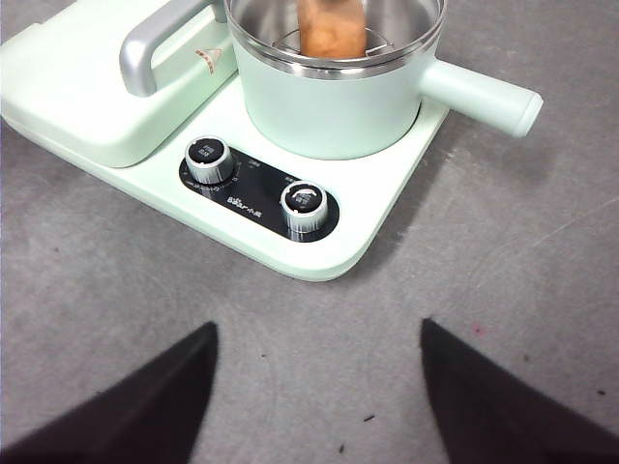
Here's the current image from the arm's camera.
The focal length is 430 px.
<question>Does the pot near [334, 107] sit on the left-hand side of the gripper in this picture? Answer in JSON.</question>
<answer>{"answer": false}</answer>
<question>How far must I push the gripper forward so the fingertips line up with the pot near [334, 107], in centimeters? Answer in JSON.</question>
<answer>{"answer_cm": 20.8}</answer>
